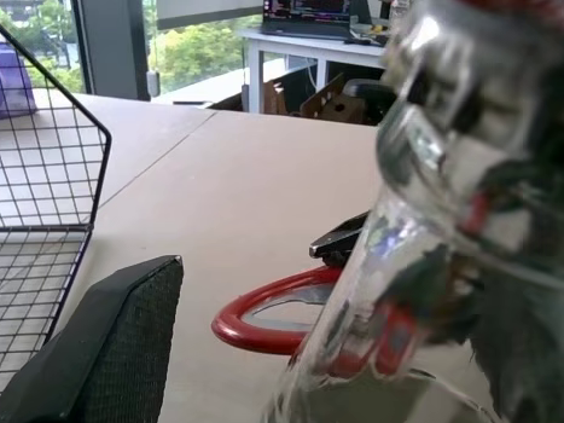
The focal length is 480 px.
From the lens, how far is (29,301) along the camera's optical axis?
0.834ft

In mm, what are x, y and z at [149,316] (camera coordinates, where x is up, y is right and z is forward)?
(-17, -22, 78)

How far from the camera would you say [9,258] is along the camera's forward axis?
11.46 inches

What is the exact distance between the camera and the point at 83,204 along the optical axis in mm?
349

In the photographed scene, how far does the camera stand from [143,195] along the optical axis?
374mm

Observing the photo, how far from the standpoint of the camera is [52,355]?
0.063 m

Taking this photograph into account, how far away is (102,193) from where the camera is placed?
1.215 ft

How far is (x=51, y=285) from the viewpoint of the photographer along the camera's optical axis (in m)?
0.267

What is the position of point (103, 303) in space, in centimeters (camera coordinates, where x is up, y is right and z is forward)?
(-1.4, -2.7, 7.2)

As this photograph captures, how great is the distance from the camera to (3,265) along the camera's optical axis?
28.4 cm

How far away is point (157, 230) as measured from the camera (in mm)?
327
